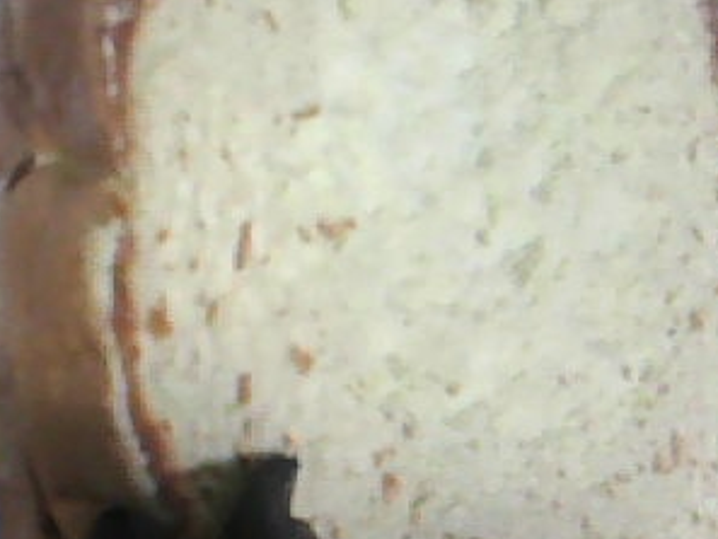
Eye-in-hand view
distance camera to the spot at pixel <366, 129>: 133 mm.
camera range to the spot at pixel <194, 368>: 122 mm.
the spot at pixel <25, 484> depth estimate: 130 mm.
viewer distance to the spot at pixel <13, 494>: 132 mm.
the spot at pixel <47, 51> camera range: 123 mm.
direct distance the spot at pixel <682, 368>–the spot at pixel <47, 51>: 94 mm.
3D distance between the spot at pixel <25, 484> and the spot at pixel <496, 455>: 56 mm.
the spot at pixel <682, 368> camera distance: 166 mm.
